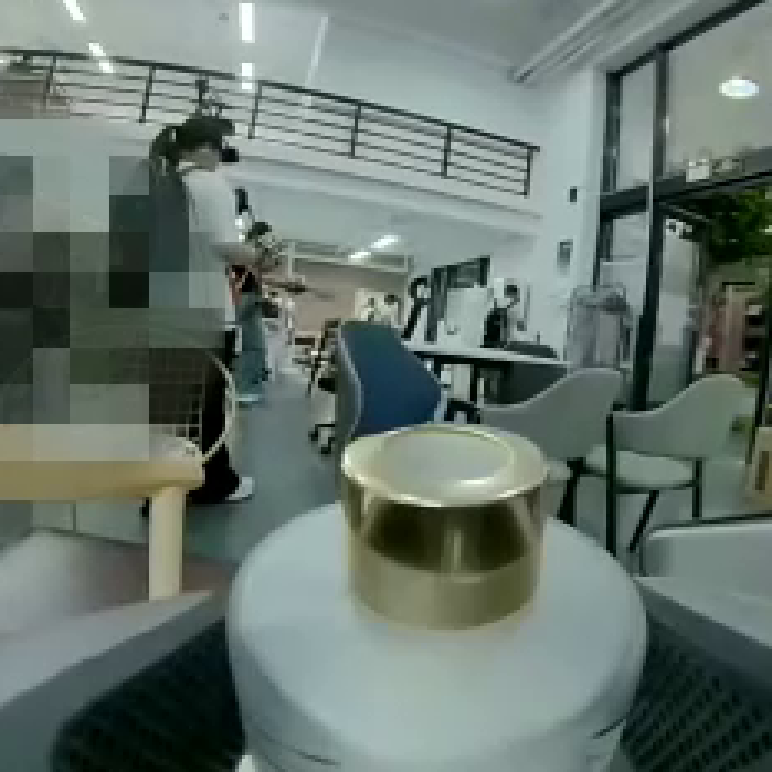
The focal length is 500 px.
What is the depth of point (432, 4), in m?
5.50
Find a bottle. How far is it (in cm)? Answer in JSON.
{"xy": [435, 654], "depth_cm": 6.0}
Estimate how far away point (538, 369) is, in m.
2.05
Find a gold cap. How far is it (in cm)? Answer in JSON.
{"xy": [445, 508], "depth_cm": 5.9}
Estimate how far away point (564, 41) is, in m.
5.43
